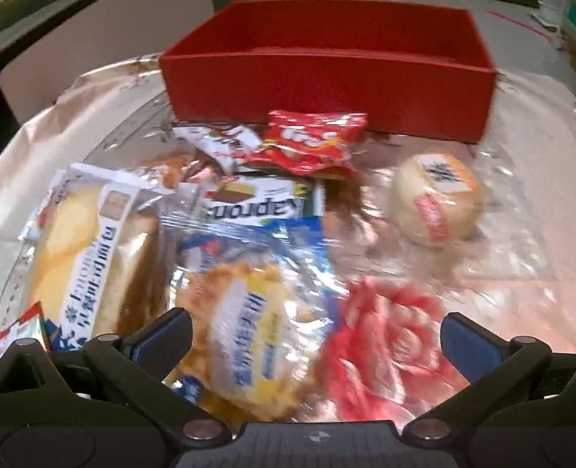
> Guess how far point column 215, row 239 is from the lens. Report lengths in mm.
Its depth is about 217 millimeters.
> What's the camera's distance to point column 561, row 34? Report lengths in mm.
Looks like 963 millimeters.
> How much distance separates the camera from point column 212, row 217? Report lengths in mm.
It's roughly 239 millimeters from the lens.
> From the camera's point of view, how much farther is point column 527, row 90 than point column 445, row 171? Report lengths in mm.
Something like 136 millimeters.
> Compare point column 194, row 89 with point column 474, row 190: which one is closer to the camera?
Point column 474, row 190 is the nearer one.
